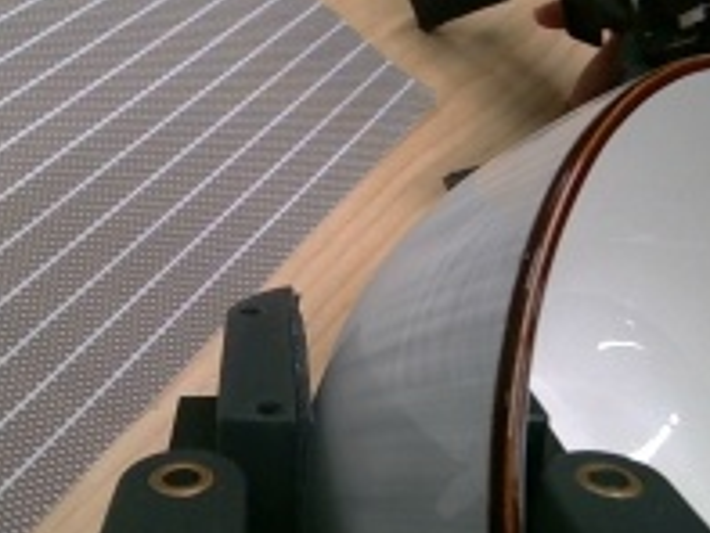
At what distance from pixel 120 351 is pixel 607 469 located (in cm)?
17.4

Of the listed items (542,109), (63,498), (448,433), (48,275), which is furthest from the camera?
(542,109)

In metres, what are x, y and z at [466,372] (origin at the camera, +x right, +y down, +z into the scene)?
(0.011, 0.010, 0.077)

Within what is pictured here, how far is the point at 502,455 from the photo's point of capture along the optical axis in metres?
0.07

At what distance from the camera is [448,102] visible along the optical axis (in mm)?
341

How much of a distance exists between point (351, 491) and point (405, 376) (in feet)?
0.04

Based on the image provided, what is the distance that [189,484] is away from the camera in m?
0.07

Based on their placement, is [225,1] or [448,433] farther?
[225,1]

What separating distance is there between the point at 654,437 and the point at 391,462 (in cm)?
12.4

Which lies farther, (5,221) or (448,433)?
(5,221)

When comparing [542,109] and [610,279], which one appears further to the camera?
[542,109]

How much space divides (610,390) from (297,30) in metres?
0.20

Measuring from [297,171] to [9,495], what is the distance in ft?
0.49

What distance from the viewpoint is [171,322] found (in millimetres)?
236

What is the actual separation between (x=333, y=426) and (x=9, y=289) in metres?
0.16

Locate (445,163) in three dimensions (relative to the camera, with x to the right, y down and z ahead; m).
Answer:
(0.035, -0.041, 0.322)

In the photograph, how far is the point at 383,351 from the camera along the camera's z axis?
3.51 inches

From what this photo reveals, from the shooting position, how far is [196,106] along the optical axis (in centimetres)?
28.0

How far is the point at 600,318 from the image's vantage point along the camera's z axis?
18.1cm

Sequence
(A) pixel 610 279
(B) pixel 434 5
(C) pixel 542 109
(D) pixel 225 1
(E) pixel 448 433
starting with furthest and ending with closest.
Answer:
1. (C) pixel 542 109
2. (B) pixel 434 5
3. (D) pixel 225 1
4. (A) pixel 610 279
5. (E) pixel 448 433

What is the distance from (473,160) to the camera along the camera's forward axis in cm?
33.1

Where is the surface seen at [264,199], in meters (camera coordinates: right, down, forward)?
(-0.032, -0.023, 0.274)

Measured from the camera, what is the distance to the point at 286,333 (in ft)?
0.34
